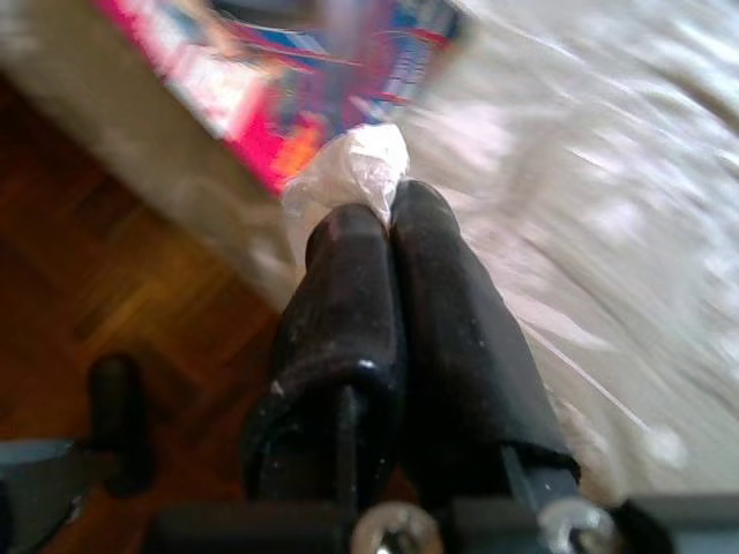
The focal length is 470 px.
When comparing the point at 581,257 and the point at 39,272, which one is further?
the point at 39,272

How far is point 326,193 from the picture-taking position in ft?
0.319

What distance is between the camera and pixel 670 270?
291 millimetres

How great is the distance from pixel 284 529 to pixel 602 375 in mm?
285

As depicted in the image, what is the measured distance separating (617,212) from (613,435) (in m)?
0.139

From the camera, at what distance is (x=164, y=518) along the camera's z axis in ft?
0.164

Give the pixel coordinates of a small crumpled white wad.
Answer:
[345,173]

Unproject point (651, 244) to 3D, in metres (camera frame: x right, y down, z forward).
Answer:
(0.182, -0.020, 0.292)

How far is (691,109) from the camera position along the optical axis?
0.299 meters

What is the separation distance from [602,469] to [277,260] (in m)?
0.241

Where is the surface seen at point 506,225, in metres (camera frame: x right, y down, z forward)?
(0.087, -0.031, 0.288)

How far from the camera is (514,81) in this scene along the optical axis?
293 mm

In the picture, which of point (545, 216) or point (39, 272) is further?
point (39, 272)

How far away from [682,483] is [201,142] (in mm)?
364

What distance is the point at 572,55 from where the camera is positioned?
0.296m

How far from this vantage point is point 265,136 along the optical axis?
0.892ft

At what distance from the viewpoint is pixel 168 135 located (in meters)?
0.292
